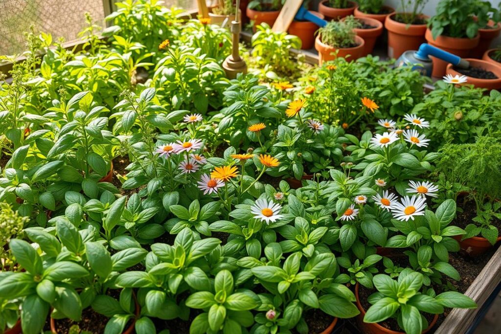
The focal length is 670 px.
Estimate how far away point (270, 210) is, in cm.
148.2
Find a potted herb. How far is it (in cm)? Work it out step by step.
Location: (338, 41)
Edges: (314, 45), (361, 37)
Apparent size = sqrt((361 - 314)^2 + (45 - 37)^2) = 48 px
Physical size: about 15.4 cm
Distance from the camera = focal length * physical size / apparent size = 670 * 15.4 / 48 = 215.0 cm
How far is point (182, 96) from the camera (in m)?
1.869
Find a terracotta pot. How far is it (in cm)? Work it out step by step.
Location: (451, 47)
Edges: (431, 58), (479, 36)
Apparent size = sqrt((479 - 431)^2 + (58 - 36)^2) = 53 px
Physical size: about 16.8 cm
Distance from the camera = focal length * physical size / apparent size = 670 * 16.8 / 53 = 212.4 cm
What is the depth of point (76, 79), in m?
1.884
